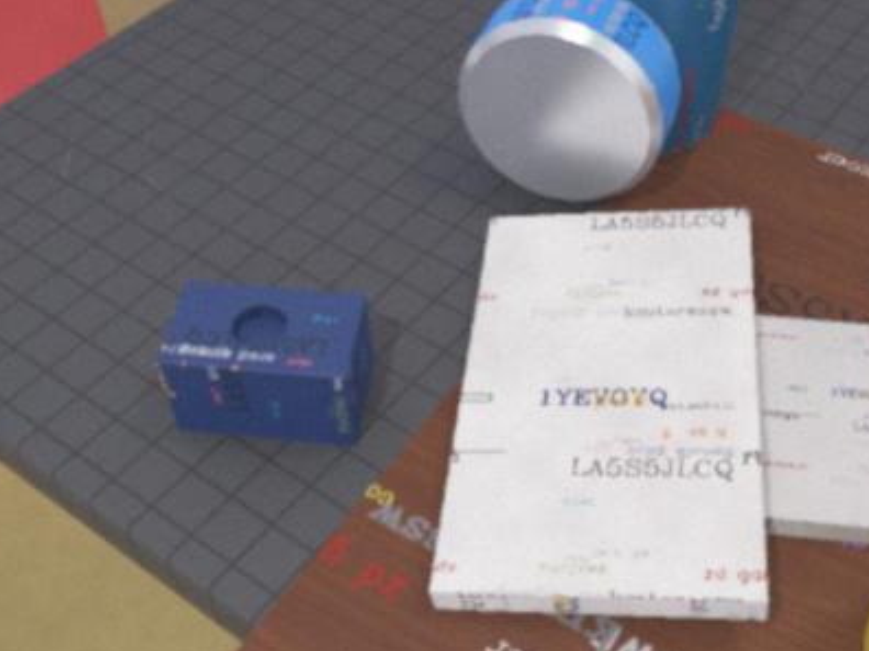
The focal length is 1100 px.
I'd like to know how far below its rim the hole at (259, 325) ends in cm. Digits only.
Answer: 0.6
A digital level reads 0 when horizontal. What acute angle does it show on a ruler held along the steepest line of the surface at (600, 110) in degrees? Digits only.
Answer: 90
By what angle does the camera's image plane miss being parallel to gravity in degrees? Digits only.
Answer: 48
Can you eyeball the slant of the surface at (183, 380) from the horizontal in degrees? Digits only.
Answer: 90
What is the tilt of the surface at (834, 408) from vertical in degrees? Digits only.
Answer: 90
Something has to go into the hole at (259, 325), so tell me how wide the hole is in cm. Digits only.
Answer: 1.9
